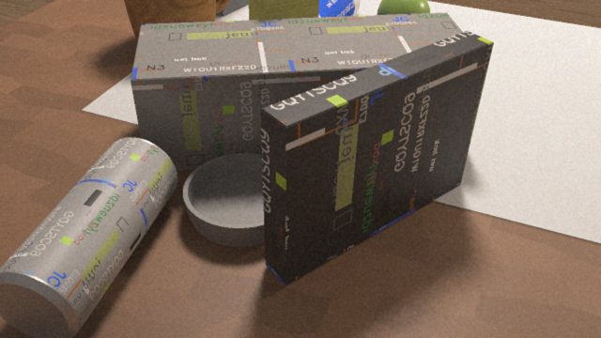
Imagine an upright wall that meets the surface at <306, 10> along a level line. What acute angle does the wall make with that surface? 0°
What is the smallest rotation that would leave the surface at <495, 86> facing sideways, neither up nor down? 90°
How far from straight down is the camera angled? 52°
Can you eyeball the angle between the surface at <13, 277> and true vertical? 46°
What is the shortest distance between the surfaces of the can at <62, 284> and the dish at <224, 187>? 0.005 meters
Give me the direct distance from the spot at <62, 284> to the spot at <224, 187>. 0.152 meters
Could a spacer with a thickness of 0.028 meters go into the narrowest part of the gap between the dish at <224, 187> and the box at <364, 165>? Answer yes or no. no
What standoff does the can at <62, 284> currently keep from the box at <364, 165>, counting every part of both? 0.075 meters
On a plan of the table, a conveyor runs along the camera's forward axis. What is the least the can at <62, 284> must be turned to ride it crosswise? 75°
